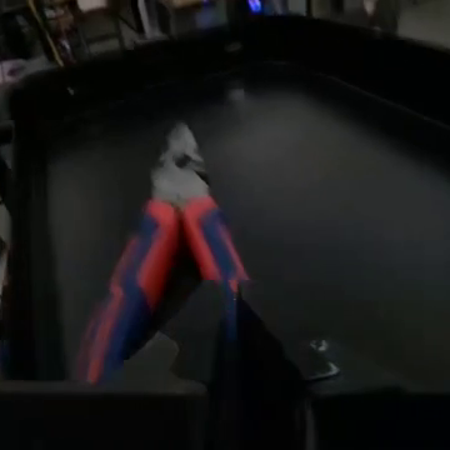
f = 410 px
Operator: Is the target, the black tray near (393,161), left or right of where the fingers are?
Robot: right
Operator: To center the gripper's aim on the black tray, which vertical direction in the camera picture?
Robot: up
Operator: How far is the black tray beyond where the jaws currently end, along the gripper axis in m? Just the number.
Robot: 0.112
